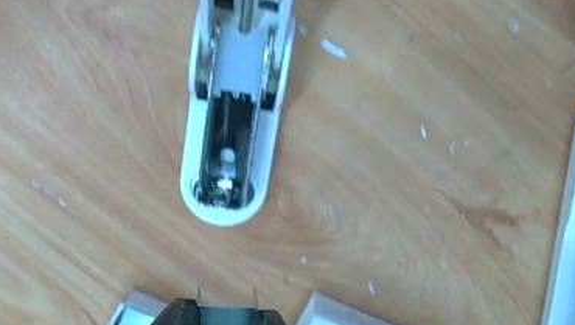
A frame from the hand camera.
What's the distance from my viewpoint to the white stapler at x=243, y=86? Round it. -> Roughly 19 cm.
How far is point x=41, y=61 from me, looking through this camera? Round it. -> Somewhere near 21 cm.
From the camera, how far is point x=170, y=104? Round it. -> Close to 21 cm.
